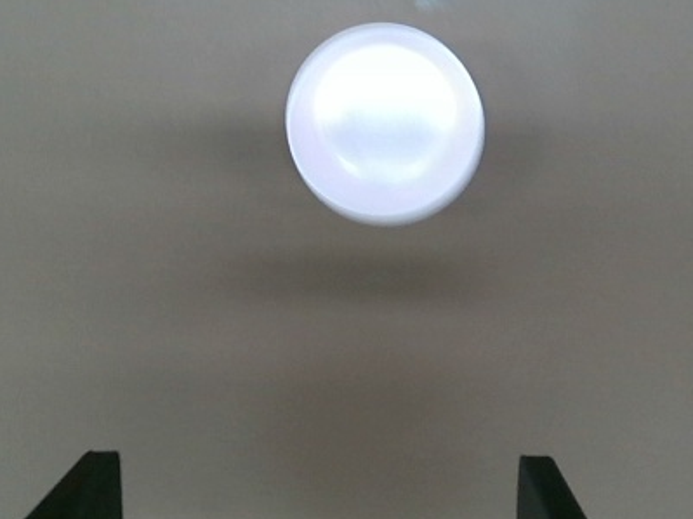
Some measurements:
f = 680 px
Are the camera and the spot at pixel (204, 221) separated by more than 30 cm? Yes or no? Yes
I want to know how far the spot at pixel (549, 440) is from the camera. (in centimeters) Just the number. 50.4
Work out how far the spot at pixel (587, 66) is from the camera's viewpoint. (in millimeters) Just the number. 421
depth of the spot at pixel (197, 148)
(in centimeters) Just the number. 45.3
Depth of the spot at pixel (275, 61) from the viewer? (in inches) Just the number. 17.0
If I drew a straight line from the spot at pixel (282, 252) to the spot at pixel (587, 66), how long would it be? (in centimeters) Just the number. 23.9
